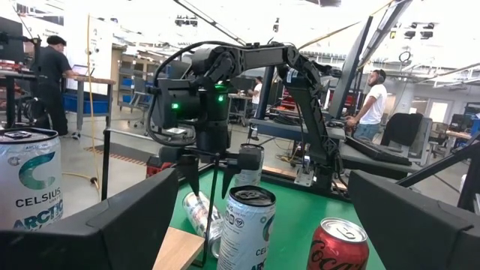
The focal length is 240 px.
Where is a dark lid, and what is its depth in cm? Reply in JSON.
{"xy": [250, 195], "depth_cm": 27.6}
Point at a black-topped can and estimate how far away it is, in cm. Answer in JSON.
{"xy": [249, 217], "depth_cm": 25.3}
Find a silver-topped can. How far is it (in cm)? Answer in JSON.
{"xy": [196, 203], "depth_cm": 48.1}
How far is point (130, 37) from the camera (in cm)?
507.2
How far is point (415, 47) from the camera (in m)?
4.351
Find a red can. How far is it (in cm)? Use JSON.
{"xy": [339, 247], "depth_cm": 26.5}
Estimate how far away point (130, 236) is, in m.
0.069
